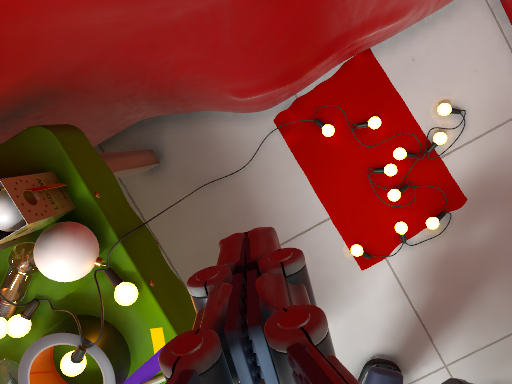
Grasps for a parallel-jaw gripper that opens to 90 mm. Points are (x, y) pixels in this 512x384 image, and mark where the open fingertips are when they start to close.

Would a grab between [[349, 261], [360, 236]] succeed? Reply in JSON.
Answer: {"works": true}

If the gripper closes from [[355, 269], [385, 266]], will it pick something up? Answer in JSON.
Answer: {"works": false, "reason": "misses"}

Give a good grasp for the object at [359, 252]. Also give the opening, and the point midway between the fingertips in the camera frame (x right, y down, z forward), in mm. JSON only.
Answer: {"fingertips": [[352, 263], [365, 238]], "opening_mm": 60, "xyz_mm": [212, 122, 871]}

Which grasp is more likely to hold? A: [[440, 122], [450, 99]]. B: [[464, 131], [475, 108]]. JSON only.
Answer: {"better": "A", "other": "slips"}

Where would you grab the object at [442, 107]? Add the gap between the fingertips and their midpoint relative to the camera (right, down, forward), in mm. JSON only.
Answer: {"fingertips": [[442, 120], [449, 101]], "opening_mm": 38, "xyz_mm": [372, -158, 828]}

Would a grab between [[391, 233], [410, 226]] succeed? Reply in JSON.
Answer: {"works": true}

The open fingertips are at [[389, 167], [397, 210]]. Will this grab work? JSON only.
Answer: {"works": false, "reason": "finger_hits_object"}

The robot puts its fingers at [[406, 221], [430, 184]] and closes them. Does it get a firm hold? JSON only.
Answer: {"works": false, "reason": "misses"}

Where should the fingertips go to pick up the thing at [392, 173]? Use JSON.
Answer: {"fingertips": [[379, 162], [399, 201]]}

